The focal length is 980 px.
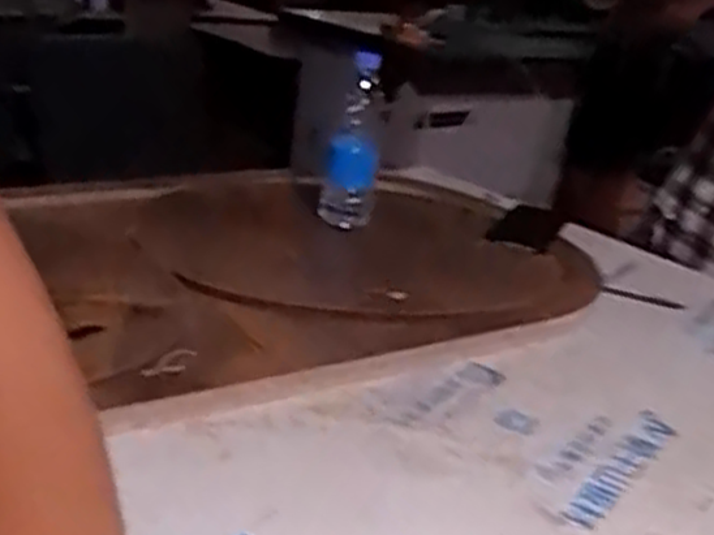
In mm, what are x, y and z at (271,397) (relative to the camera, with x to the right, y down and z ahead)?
(-73, 112, 838)

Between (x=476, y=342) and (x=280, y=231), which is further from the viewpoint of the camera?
(x=280, y=231)

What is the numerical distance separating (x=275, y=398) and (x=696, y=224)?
980 mm

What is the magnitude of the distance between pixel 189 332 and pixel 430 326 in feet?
0.795

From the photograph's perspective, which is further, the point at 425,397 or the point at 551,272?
the point at 551,272

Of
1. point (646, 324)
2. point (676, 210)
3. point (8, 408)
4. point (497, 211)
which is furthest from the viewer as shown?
point (676, 210)

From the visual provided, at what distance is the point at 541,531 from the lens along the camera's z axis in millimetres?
738

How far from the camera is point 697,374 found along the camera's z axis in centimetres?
101.2

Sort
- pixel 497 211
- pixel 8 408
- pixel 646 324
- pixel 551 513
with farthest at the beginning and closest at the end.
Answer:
pixel 497 211 > pixel 646 324 > pixel 551 513 > pixel 8 408

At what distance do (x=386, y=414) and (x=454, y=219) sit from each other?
0.510 meters

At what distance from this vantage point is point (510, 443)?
859 millimetres

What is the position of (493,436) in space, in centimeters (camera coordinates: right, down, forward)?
(11.9, 14.8, 86.3)

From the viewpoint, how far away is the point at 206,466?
0.747 metres

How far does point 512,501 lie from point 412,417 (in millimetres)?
133

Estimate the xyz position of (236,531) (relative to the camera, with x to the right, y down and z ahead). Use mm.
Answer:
(-85, 186, 688)

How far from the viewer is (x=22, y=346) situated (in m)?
0.354

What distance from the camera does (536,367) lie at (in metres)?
0.955

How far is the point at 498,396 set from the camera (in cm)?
91.2

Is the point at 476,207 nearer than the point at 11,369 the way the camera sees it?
No

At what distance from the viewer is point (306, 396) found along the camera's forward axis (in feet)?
2.782

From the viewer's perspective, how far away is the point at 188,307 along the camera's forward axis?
96.5cm

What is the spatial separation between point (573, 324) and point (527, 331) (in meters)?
0.082

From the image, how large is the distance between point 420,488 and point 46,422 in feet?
1.501
